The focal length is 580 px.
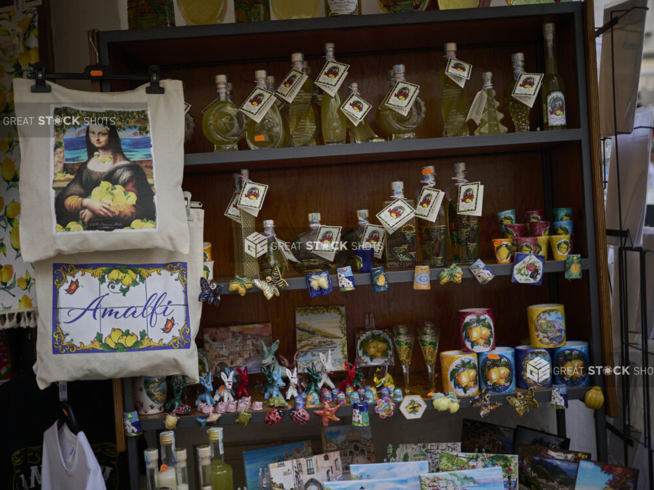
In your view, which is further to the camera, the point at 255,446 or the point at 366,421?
the point at 255,446

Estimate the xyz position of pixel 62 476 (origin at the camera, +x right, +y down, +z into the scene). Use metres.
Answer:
(-0.81, 0.71, 1.78)

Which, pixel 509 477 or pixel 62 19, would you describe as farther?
pixel 62 19

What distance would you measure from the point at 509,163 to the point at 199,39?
116cm

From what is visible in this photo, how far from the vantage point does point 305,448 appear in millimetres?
2063

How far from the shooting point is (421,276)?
5.81ft

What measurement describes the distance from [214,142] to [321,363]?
821 millimetres

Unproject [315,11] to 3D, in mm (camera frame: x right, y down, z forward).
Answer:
(-36, -765, 1903)

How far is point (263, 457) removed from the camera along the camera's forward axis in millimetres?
1993

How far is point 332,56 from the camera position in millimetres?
1870

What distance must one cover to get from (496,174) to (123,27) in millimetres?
1506

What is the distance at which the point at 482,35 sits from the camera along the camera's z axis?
1.98 metres

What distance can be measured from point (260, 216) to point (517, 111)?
0.96 m

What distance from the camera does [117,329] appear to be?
5.47 ft

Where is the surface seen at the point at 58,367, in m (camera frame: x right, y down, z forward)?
(-0.76, 0.35, 1.66)

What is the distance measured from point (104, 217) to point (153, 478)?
0.80 meters

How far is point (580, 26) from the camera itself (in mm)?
1804

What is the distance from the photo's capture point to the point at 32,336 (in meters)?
2.07

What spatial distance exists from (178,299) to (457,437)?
126cm

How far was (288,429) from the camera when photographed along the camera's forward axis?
2.22 meters

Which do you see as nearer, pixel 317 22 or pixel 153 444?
pixel 317 22
